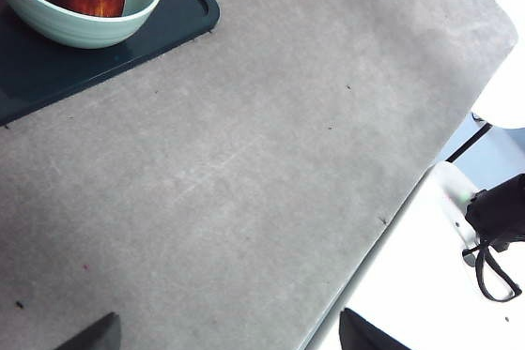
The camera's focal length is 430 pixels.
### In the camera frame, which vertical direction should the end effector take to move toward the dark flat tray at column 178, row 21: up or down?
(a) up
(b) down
(a) up

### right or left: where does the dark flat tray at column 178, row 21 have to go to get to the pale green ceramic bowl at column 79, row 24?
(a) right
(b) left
(b) left

